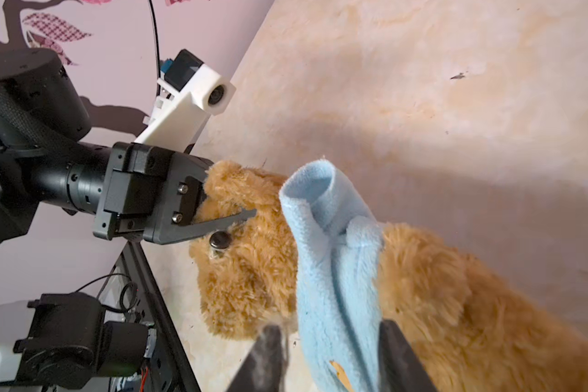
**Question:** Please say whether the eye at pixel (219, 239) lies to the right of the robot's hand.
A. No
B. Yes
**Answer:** A.

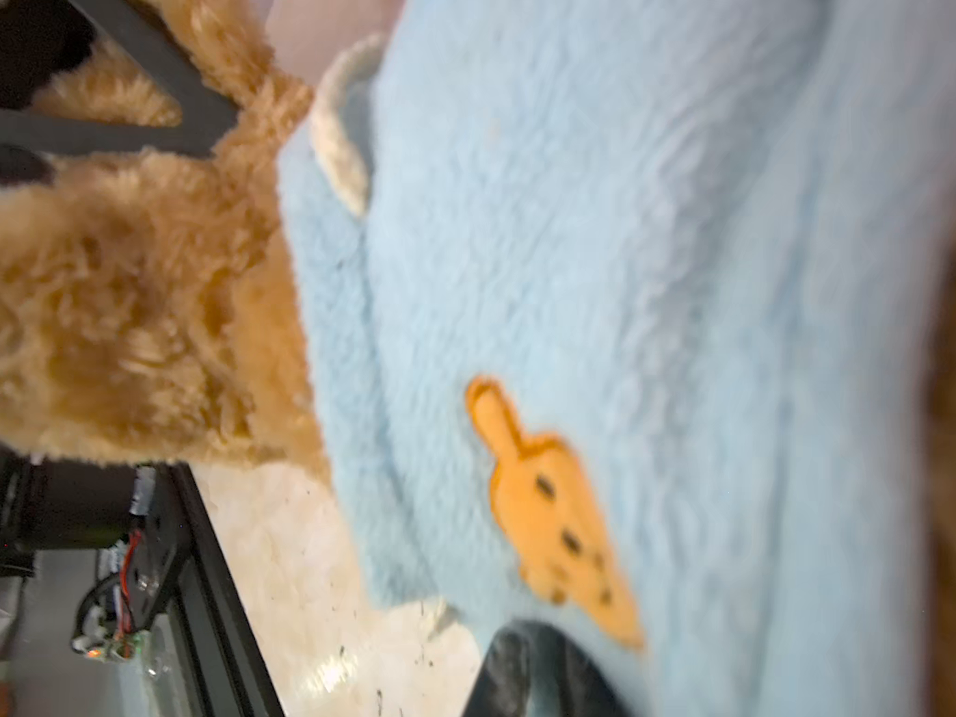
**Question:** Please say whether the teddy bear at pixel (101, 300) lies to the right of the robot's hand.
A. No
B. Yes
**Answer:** A.

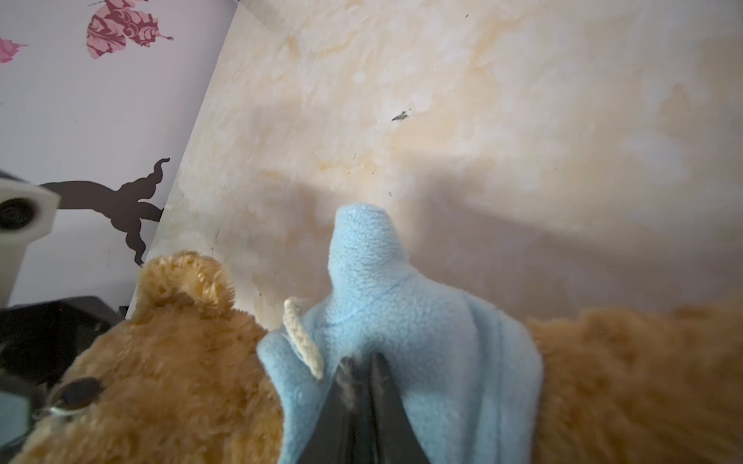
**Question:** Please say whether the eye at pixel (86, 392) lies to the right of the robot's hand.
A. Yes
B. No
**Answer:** B.

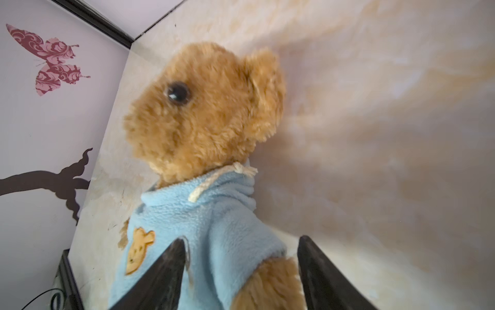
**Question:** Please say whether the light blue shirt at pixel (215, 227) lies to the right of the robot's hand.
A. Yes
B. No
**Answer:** B.

